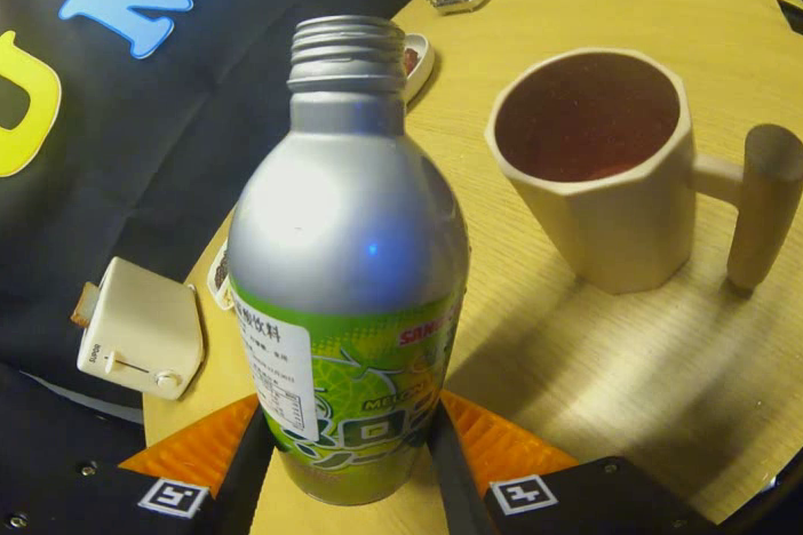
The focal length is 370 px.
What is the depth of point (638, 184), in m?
0.080
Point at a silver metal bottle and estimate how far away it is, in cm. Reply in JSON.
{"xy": [348, 238], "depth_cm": 7.3}
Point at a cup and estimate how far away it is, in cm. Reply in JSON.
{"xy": [587, 135], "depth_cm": 14.5}
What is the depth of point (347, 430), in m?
0.095
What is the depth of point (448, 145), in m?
0.303
